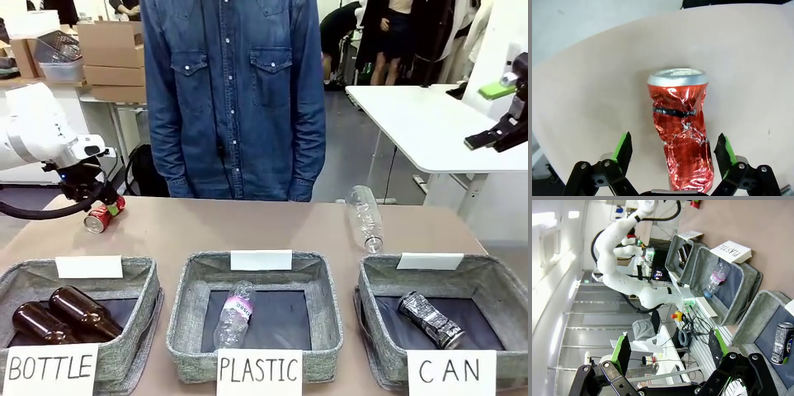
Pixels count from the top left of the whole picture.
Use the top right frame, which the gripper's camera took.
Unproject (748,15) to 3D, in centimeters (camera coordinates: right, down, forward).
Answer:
(9.6, -9.4, 13.9)

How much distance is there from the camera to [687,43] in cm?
14.6

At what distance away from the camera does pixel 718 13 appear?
0.138 meters

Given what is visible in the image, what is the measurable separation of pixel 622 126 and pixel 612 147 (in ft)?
0.104

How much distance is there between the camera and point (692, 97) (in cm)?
11.2

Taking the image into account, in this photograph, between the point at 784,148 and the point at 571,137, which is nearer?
the point at 571,137

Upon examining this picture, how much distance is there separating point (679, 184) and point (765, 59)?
0.558 feet

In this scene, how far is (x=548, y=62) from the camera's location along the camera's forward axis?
0.140 m

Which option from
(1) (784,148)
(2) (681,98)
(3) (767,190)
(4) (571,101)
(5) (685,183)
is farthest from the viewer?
(1) (784,148)

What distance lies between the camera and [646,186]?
0.628 ft

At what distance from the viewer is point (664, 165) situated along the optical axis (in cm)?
18.2

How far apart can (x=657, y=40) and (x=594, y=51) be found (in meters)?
0.064

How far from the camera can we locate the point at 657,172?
18.5cm

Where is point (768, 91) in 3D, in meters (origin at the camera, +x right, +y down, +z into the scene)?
(0.133, -0.009, 0.164)

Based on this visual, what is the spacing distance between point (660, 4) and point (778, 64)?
0.963 m

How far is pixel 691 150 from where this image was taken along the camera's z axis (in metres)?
0.128

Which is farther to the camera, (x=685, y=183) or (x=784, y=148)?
(x=784, y=148)
